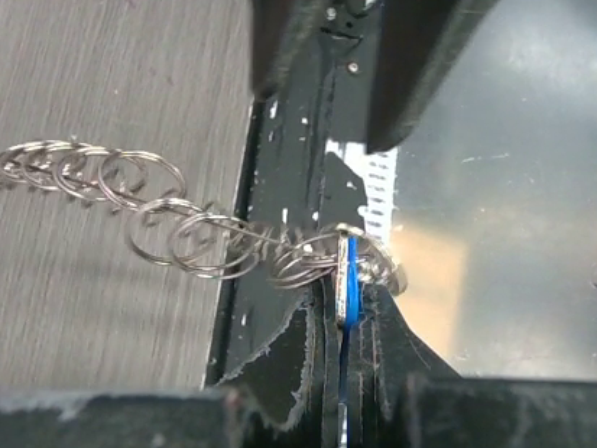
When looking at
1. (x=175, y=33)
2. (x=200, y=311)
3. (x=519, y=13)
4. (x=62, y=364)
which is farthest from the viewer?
(x=519, y=13)

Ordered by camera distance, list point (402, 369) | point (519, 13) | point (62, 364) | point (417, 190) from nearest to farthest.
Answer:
point (402, 369) → point (62, 364) → point (417, 190) → point (519, 13)

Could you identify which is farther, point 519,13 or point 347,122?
point 519,13

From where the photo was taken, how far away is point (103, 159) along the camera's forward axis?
44.2cm

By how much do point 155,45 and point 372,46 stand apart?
19.7cm

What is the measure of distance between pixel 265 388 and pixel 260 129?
1.397ft

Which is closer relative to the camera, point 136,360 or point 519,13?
point 136,360

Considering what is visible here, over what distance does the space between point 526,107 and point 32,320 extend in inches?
19.50

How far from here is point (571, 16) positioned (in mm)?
629

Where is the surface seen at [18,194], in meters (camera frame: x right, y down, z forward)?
(-0.199, -0.021, 0.428)

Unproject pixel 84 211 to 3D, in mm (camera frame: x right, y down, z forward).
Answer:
(-157, -9, 437)

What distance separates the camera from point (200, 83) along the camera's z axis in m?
0.484

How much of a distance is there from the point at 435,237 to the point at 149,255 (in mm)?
250

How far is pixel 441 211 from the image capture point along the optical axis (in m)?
0.524

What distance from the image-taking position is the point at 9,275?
1.361ft

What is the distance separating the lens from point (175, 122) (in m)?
0.471

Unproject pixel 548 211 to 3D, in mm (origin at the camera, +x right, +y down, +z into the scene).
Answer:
(258, -13, 561)

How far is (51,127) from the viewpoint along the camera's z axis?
1.455ft

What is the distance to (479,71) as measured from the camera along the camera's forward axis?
0.572 m

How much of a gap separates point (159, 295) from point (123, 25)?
0.221 m

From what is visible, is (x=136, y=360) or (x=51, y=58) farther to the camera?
(x=51, y=58)

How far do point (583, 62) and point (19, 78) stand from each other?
1.861ft

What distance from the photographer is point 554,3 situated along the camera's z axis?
0.624 metres
